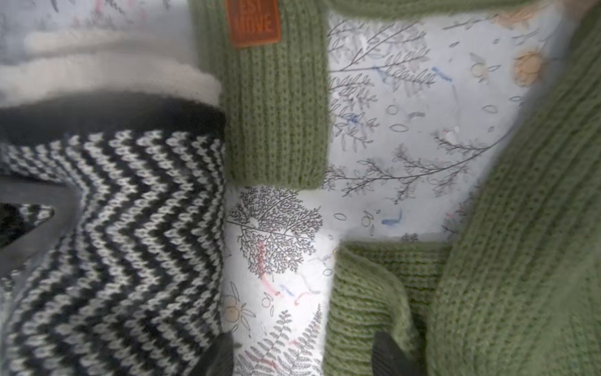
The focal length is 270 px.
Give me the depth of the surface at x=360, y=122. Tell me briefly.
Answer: It's roughly 6.8 in from the lens.
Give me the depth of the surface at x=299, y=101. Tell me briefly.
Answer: It's roughly 6.8 in from the lens.
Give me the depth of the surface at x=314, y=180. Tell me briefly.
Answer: It's roughly 6.9 in from the lens.
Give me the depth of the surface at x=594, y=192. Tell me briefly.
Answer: It's roughly 5.7 in from the lens.
